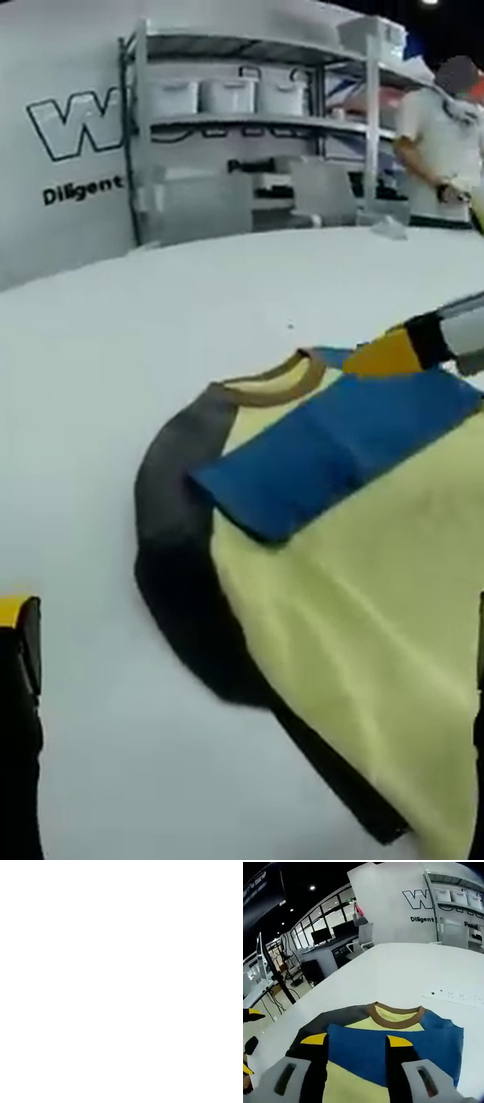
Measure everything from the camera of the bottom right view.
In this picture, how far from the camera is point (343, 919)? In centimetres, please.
Estimated at 312.6 centimetres.
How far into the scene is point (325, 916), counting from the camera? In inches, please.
Estimated at 132.6 inches.
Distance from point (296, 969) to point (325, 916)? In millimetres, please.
Around 2313 millimetres, point to point.
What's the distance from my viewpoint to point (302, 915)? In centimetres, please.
Somewhere near 344.9 centimetres.
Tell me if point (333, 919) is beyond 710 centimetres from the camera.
nope
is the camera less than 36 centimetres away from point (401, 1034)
yep
